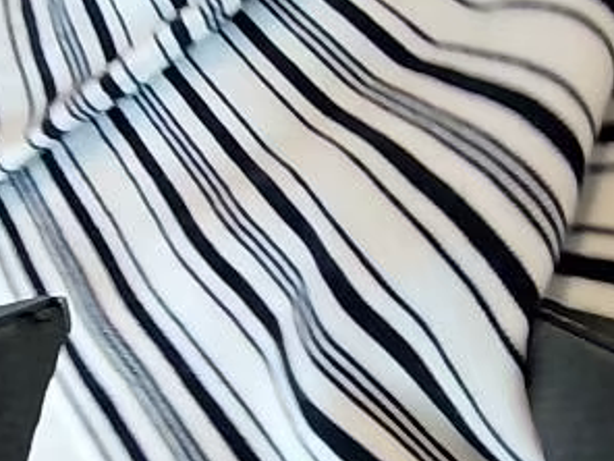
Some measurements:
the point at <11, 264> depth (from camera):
0.166 metres
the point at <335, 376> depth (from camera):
0.108 metres
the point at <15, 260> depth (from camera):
0.166 metres
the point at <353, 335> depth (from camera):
0.108 metres
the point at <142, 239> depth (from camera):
0.153 metres
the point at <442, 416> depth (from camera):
0.097 metres
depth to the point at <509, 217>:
0.102 metres
